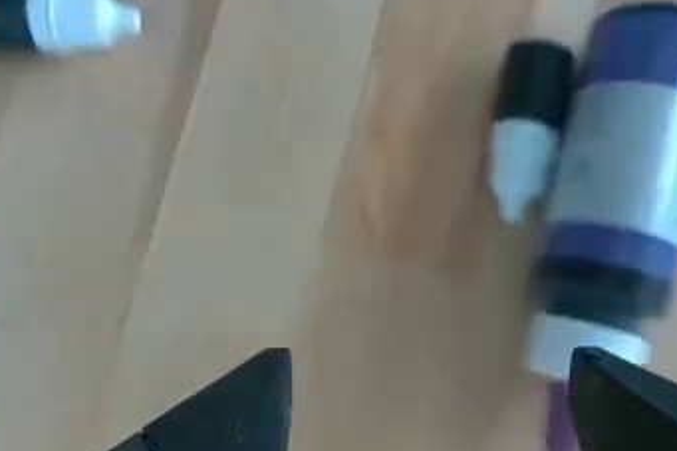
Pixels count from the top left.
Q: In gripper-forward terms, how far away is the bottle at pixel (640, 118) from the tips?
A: The bottle at pixel (640, 118) is 7.1 centimetres ahead.
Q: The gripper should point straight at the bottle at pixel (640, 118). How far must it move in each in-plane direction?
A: 5.4 centimetres right and 3.6 centimetres up.
